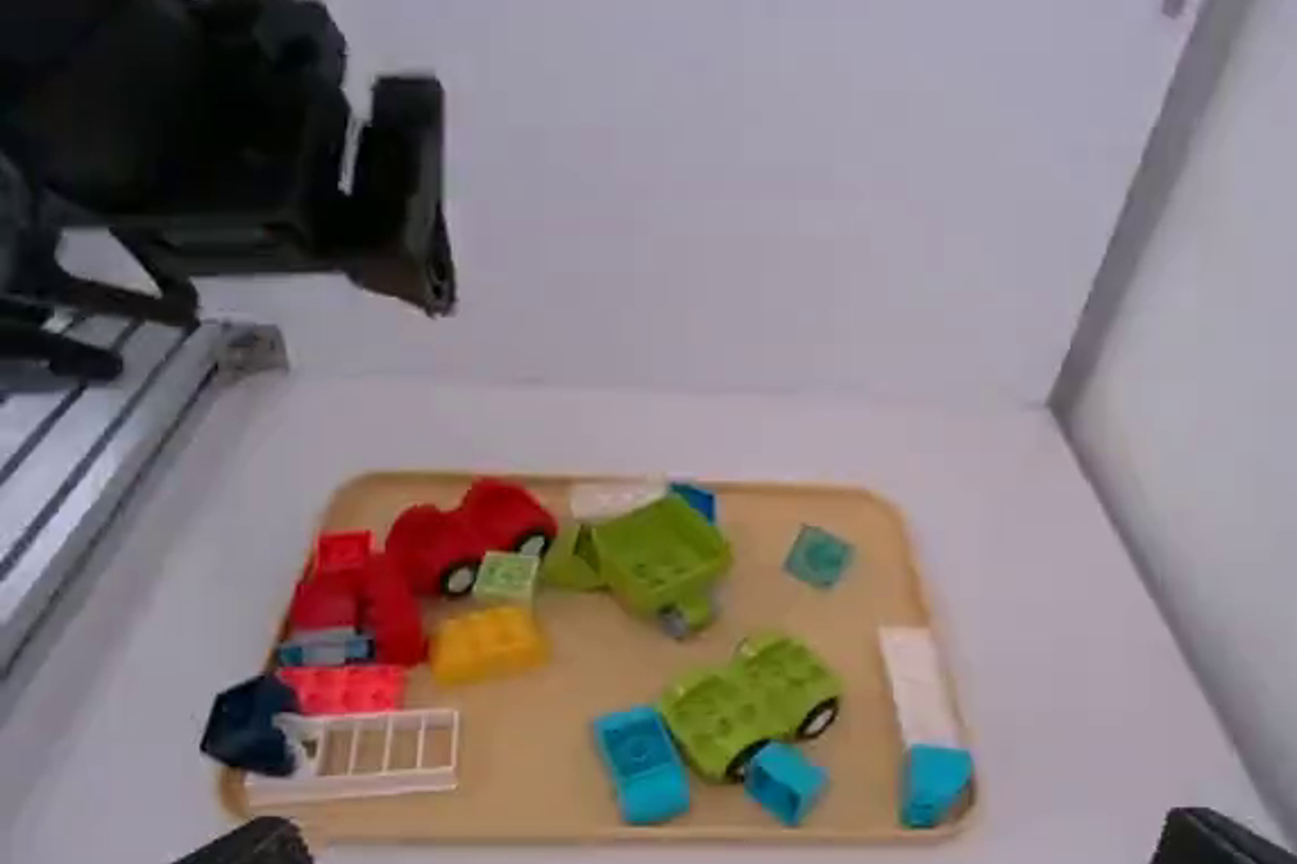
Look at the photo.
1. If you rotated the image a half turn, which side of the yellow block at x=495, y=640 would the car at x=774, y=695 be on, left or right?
left
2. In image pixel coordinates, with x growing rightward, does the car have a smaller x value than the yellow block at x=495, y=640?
no
